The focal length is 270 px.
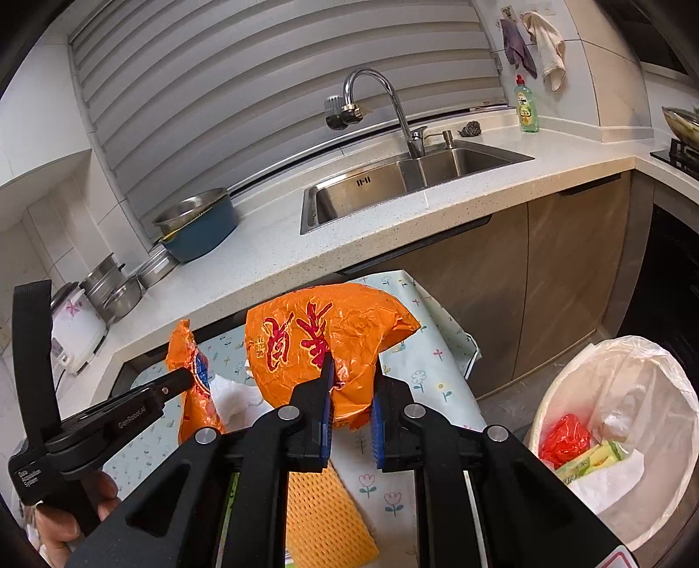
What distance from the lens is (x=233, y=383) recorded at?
355 millimetres

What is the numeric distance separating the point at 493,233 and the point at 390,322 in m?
0.449

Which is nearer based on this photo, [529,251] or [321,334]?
[321,334]

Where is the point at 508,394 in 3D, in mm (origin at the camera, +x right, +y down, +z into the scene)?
(596, 380, 852)

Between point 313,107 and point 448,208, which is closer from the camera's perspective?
point 448,208

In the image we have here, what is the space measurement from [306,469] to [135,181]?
1236 mm

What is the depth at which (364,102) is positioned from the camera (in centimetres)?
79.0

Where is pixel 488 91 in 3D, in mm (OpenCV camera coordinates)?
(567, -838, 780)

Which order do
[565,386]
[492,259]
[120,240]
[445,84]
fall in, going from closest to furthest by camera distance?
[565,386]
[492,259]
[445,84]
[120,240]

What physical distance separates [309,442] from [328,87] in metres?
1.012

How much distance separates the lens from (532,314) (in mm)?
624

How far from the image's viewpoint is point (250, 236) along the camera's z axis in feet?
2.194

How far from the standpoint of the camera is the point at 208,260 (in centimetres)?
66.2

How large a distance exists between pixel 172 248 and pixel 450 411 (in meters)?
0.831

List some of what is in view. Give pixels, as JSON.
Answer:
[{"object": "orange mesh cloth", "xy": [323, 516]}, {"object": "white bag", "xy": [621, 428]}]

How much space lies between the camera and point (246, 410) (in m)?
0.308

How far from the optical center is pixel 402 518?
0.162 meters

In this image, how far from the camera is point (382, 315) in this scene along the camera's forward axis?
4.75 inches
